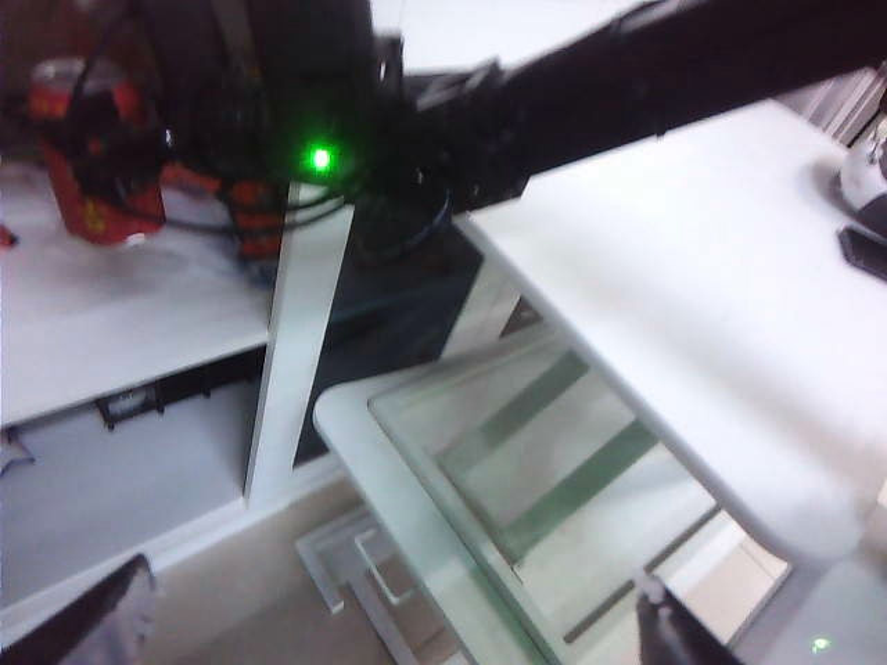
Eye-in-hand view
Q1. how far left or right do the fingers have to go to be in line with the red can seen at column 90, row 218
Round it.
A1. 9 inches to the left

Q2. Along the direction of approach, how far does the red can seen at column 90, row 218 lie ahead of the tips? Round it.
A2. 13 inches

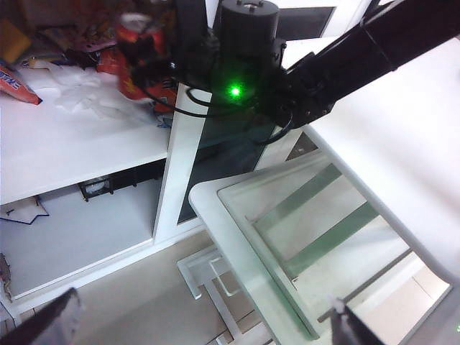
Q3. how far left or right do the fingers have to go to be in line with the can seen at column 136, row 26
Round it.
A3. 5 inches to the left

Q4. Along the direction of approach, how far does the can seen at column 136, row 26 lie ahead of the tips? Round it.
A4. 15 inches

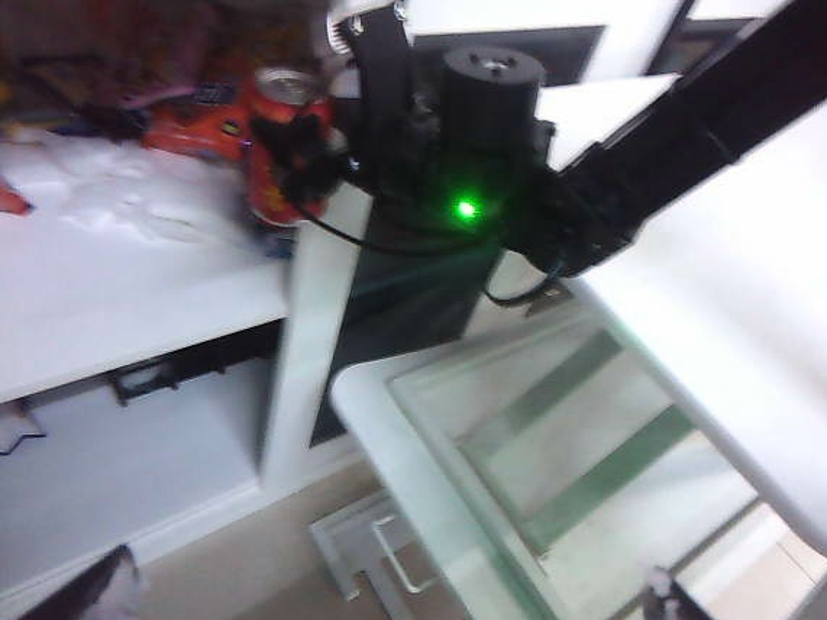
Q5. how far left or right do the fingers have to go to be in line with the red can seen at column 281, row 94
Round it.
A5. 5 inches to the left

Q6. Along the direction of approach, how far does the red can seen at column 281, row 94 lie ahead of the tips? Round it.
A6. 17 inches

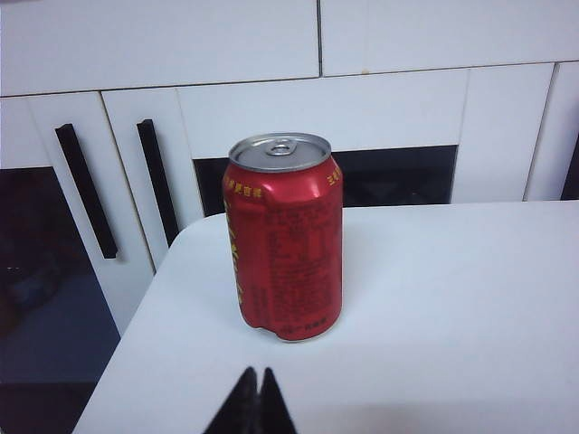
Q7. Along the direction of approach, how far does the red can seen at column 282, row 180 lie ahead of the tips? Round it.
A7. 4 inches

